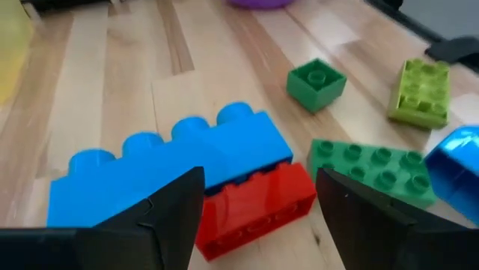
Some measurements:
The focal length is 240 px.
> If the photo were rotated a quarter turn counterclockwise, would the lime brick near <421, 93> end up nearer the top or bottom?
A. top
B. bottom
A. top
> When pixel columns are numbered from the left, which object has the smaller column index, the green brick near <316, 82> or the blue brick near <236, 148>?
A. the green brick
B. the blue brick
B. the blue brick
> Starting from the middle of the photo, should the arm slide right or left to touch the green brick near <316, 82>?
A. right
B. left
A. right
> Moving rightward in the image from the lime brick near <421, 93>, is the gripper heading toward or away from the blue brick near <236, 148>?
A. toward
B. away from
B. away from
